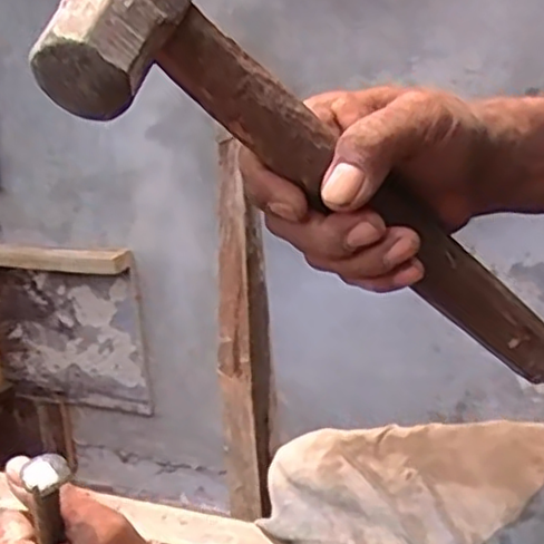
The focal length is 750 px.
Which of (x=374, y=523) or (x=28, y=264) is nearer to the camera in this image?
(x=374, y=523)

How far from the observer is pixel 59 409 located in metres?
1.818

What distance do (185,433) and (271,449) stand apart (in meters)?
0.814

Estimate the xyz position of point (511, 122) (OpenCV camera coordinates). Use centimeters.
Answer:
(11.8, -7.4, 37.7)

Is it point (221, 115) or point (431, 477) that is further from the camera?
point (431, 477)

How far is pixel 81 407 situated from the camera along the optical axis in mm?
1786

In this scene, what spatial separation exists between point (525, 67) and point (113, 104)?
1.070 metres

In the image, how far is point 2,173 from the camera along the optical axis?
165.2 cm

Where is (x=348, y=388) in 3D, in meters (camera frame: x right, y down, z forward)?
(0.142, 0.218, 1.404)

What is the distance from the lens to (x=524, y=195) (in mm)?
393

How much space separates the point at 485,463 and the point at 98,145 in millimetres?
1233

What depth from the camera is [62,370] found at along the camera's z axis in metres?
1.756

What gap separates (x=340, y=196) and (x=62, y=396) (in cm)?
161.9

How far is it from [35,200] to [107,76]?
1443mm

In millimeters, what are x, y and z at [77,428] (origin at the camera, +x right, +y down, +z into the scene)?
(-481, 387, 1817)

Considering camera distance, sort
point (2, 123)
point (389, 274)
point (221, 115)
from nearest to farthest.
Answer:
point (221, 115)
point (389, 274)
point (2, 123)

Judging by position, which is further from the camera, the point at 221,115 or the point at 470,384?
the point at 470,384

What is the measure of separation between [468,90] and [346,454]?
83.5cm

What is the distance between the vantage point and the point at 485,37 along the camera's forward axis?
47.60 inches

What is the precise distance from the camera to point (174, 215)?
61.83 inches

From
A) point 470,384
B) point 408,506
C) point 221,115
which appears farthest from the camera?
point 470,384

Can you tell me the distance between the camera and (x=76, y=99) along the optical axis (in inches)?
10.14

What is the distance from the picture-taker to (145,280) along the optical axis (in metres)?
1.588
